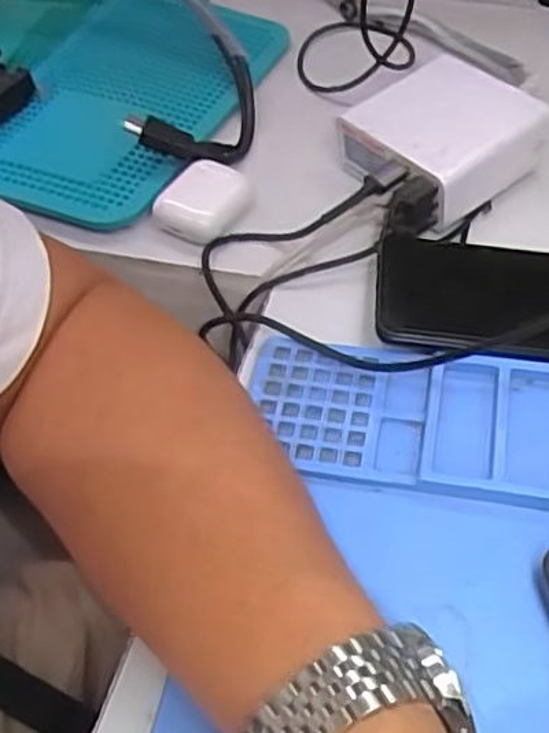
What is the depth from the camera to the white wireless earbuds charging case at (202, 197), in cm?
43.7
